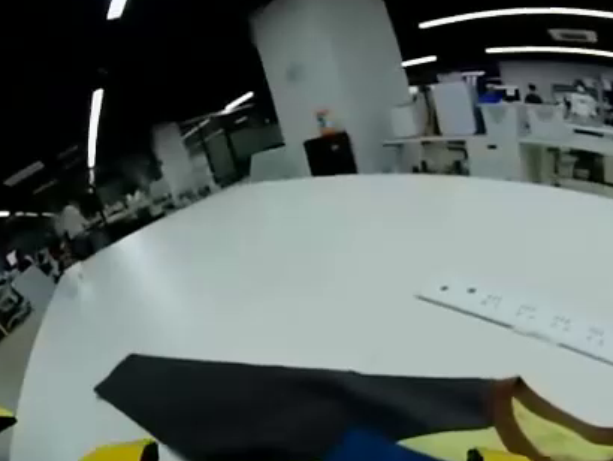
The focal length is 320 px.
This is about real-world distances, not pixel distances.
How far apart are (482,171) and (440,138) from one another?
0.390 m

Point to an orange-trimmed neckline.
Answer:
(564, 442)

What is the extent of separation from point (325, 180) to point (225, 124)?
4183 mm

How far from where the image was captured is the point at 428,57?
14.245 ft

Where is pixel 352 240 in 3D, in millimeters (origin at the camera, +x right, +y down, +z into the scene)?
(81, 16, 562)

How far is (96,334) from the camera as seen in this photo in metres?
0.480

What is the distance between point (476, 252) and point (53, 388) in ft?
2.279

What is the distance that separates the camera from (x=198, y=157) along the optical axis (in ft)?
16.128

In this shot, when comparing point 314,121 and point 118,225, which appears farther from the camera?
point 118,225

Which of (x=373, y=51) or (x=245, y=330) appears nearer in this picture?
(x=245, y=330)

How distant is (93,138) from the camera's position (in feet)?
12.959

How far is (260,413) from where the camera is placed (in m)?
0.228

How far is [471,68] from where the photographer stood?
4144 mm

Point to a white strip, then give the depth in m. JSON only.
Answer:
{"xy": [541, 322], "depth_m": 0.246}

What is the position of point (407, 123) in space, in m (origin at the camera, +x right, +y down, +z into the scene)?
(0.790, -0.888, 2.368)

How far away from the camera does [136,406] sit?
0.893 feet

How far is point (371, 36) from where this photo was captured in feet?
9.203

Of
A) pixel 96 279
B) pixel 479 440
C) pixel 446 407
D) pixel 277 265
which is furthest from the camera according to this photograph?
pixel 96 279

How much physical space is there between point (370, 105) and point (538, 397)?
2.935m
